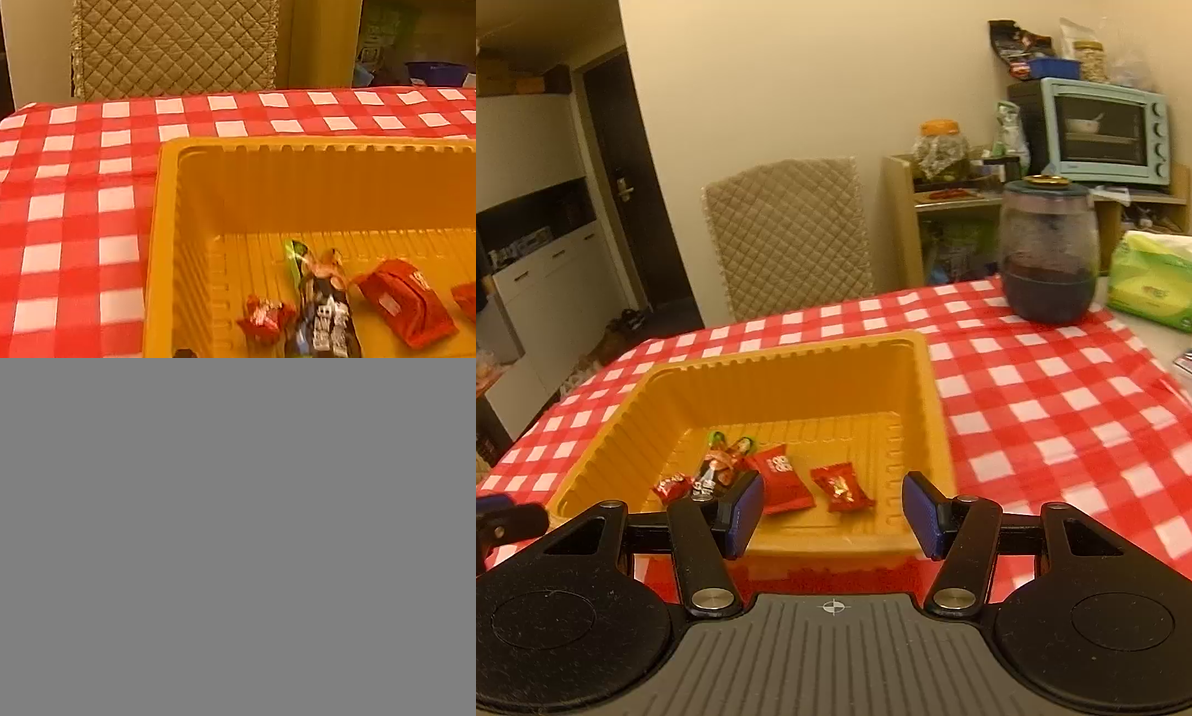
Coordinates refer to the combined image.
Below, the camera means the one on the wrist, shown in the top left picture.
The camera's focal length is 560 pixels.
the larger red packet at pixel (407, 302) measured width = 34 millimeters
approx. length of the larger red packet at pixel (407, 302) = 58 millimeters
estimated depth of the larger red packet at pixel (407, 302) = 315 millimeters
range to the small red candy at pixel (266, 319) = 304 millimeters
